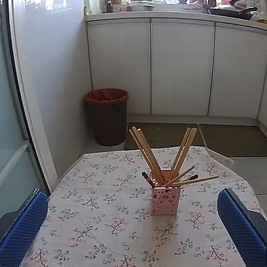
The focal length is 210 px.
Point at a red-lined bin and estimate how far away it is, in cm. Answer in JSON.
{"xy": [107, 120], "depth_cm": 119.9}
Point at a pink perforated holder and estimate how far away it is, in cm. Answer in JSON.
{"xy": [164, 200], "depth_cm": 49.3}
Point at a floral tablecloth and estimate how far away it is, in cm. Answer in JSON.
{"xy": [120, 264], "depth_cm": 39.5}
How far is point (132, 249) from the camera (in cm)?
43.1
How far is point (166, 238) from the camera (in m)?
0.455
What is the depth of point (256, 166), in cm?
105.4
